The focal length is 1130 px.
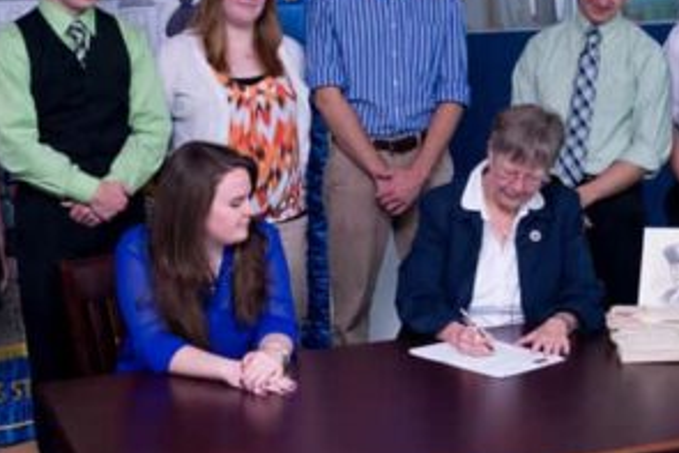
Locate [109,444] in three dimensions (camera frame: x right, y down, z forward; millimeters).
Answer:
(-395, 375, 1923)

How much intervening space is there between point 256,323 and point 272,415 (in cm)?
45

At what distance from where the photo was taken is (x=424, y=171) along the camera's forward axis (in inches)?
135

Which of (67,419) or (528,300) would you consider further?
(528,300)

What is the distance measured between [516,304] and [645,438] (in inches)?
29.7

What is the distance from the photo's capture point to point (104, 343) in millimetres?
2600

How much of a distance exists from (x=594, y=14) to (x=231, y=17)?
40.6 inches

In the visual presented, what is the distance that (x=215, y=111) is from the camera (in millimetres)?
3149

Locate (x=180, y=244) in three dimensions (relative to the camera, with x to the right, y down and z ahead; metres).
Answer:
(-0.34, 0.04, 2.39)

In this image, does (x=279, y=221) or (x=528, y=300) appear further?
(x=279, y=221)

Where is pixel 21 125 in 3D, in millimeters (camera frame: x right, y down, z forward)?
(-835, -266, 2956)

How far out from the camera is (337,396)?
214cm

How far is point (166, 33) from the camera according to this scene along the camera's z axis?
391 cm

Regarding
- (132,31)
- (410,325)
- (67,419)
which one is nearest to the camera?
(67,419)

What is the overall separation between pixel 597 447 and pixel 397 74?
174 centimetres

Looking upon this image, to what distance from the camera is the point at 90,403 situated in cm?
214

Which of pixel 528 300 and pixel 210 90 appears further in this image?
pixel 210 90

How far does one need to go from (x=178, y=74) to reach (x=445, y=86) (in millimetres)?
830

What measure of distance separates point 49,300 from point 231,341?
0.83 metres

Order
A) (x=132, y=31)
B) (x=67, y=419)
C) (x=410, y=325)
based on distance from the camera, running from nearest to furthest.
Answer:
(x=67, y=419), (x=410, y=325), (x=132, y=31)

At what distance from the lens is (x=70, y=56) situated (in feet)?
9.84

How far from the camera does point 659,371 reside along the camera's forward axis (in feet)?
7.47

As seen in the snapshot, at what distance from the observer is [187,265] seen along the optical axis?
93.7 inches
